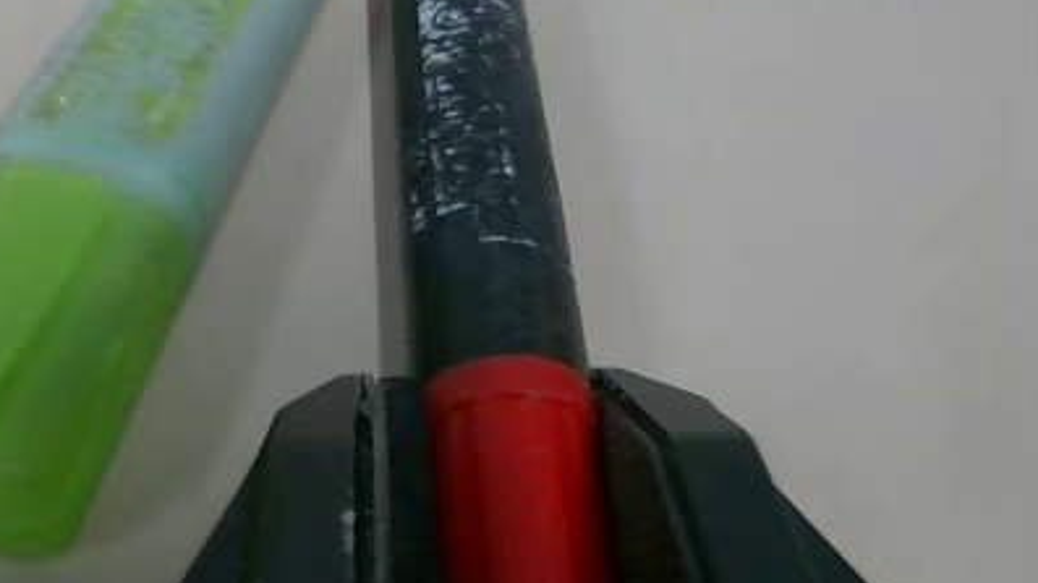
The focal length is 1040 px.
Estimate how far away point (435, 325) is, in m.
0.096
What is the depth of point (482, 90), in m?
0.116
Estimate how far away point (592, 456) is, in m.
0.084
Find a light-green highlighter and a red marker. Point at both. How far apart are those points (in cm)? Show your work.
Light-green highlighter: at (84, 294), depth ~ 9.6 cm
Red marker: at (479, 179), depth ~ 10.7 cm
Gap in the image plane ~ 4.0 cm
Depth gap = 10.7 - 9.6 = 1.1 cm
Straight-line distance = sqrt(gap in the image plane**2 + depth gap**2) = sqrt(4.0**2 + 1.1**2) = 4.1 cm
